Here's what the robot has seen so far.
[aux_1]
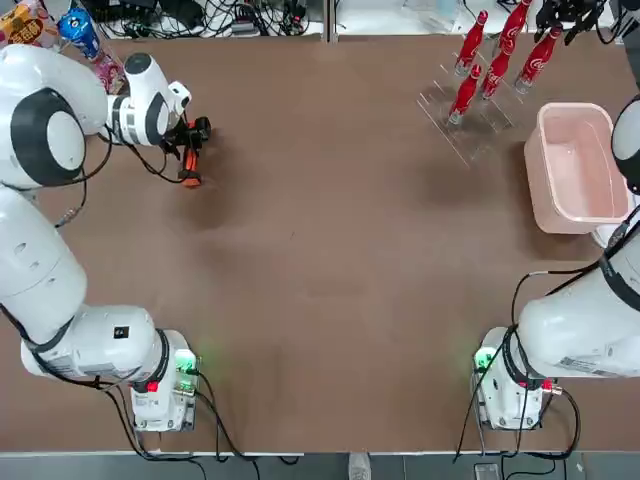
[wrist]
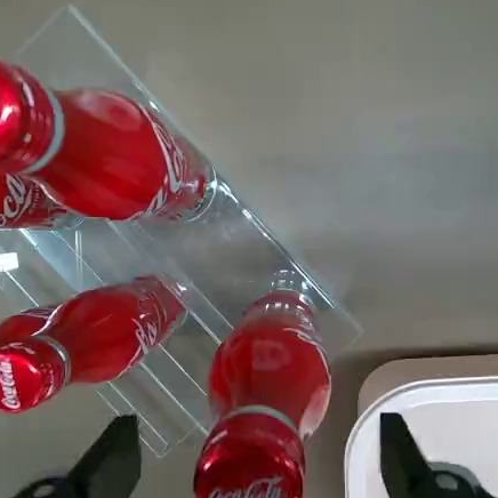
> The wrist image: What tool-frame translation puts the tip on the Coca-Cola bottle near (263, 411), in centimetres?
0.2 cm right, 1.7 cm up and 3.0 cm back, gripper frame.
